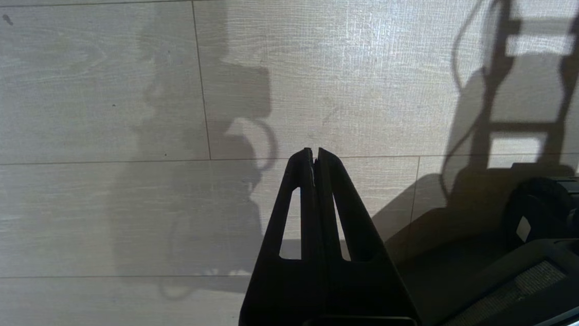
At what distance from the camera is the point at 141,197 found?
1.566 ft

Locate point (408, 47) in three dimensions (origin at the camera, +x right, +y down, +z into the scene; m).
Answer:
(0.141, -0.138, 0.403)

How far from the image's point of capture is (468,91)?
16.64 inches

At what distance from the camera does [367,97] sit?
16.75 inches

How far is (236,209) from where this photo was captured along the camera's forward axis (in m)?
0.483

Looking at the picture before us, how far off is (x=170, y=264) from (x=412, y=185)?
385 mm

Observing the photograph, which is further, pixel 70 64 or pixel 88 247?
pixel 88 247

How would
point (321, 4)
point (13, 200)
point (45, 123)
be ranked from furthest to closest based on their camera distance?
1. point (13, 200)
2. point (45, 123)
3. point (321, 4)

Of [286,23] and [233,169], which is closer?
[286,23]

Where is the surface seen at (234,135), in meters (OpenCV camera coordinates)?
(-0.072, -0.036, 0.444)

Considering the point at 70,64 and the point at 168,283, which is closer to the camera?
the point at 70,64

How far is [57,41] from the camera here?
1.319 feet

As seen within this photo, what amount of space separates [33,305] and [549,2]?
86.5 cm

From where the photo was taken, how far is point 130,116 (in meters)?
0.435

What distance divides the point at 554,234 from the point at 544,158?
128 millimetres

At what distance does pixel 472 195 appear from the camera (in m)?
0.474

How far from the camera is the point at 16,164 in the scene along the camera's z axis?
1.511ft

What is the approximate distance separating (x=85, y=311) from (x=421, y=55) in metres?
0.659

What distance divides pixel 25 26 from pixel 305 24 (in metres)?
0.334

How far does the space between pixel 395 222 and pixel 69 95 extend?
0.476 meters

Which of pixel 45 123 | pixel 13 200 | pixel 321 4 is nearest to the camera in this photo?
pixel 321 4

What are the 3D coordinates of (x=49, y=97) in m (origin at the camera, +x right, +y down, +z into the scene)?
(-0.310, -0.084, 0.427)

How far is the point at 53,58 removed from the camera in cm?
40.9
